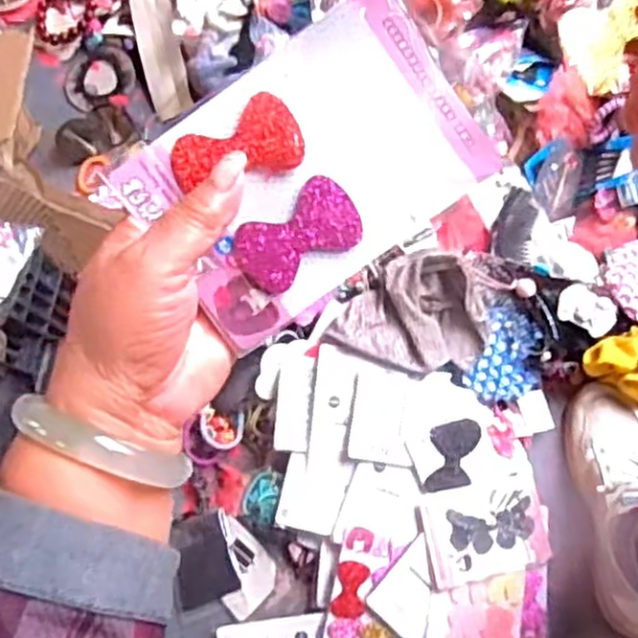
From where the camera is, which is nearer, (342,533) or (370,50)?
(370,50)

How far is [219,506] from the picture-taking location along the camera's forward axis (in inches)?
31.30

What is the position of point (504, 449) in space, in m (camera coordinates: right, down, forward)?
(0.196, 0.137, 0.757)

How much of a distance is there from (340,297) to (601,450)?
312 millimetres

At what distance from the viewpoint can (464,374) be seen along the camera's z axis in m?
0.773

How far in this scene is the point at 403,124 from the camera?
29.4 cm

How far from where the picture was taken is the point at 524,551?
2.446 ft

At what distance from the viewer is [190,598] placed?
769 mm

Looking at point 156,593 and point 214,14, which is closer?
point 156,593

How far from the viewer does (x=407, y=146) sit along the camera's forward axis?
0.967ft

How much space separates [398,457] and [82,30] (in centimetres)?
68.4

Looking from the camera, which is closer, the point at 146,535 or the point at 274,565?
the point at 146,535

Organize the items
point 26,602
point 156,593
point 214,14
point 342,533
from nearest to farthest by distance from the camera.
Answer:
point 26,602 < point 156,593 < point 342,533 < point 214,14

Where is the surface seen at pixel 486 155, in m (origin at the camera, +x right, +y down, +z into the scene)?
(0.071, -0.069, 0.294)

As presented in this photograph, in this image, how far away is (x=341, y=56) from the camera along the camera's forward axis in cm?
28.7

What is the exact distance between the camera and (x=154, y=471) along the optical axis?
0.998 feet

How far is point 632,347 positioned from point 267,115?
1.844 ft

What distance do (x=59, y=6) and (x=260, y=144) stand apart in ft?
2.641

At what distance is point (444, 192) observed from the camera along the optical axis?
297mm

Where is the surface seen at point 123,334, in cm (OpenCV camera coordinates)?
(-7.4, 0.6, 27.7)

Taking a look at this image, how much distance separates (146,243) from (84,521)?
0.347 feet

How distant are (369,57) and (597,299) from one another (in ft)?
1.814

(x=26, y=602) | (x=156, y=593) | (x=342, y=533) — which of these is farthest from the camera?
(x=342, y=533)
